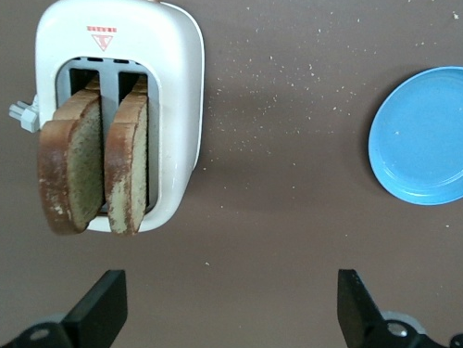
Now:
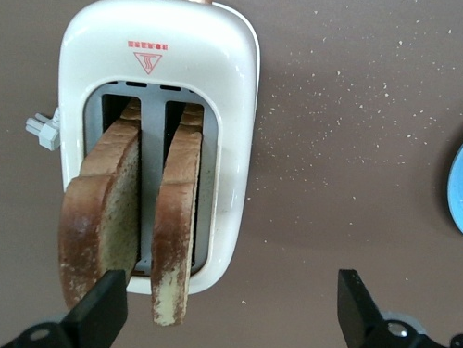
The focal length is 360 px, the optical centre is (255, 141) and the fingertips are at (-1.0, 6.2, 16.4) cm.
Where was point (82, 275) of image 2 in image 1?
[55, 188]
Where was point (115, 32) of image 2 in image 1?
[77, 20]
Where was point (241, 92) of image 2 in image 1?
[175, 63]
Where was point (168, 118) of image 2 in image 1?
[121, 85]
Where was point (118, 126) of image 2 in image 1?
[83, 92]
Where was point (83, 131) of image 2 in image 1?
[56, 97]
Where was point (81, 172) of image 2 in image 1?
[53, 118]
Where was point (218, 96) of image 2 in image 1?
[157, 66]
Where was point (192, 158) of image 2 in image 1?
[136, 108]
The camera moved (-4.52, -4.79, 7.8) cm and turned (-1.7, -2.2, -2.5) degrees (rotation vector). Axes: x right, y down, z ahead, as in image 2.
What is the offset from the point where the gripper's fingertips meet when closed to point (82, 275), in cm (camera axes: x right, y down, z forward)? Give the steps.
Same point in image 1: (55, 188)
Lens distortion: small
Corrected for the turn = (55, 188) rotated by (1.7, 2.2, 2.5) degrees = (72, 168)
Disparity in y = 168 - 275 = -107 px
Pixels from centre = 168 - 141 = 27 px
Depth = (focal length * move down - pixels from centre * move ahead) / disparity = (360 * (-4.79) - 27 * 7.8) / (-107) = (-1724.4 - 210.6) / (-107) = -1935 / (-107) = 18.1 cm
Right of the camera = (x - centre x) * depth / focal length = (82 - 255) * 18.1 / 360 = -8.7 cm
Down from the camera = (y - centre y) * depth / focal length = (275 - 141) * 18.1 / 360 = 6.7 cm
Offset = (right, down, depth) - fingertips = (-8.7, 6.7, 18.1) - (-1.0, 6.2, 16.4) = (-7.7, 0.5, 1.7) cm
If I closed now, would that point be between the fingertips? no
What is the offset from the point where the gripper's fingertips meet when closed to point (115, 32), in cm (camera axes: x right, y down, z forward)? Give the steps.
Same point in image 1: (77, 20)
Lens distortion: small
Corrected for the turn = (77, 20) rotated by (1.7, 2.2, 2.5) degrees = (98, 3)
Disparity in y = 3 - 32 = -29 px
Pixels from centre = 3 - 141 = -138 px
Depth = (focal length * move down - pixels from centre * move ahead) / disparity = (360 * (-4.79) - (-138) * 7.8) / (-29) = (-1724.4 - (-1076.4)) / (-29) = -648 / (-29) = 22.3 cm
Right of the camera = (x - centre x) * depth / focal length = (115 - 255) * 22.3 / 360 = -8.7 cm
Down from the camera = (y - centre y) * depth / focal length = (32 - 141) * 22.3 / 360 = -6.8 cm
Offset = (right, down, depth) - fingertips = (-8.7, -6.8, 22.3) - (-1.0, 6.2, 16.4) = (-7.7, -13.0, 5.9) cm
If I closed now, would that point be between the fingertips? no
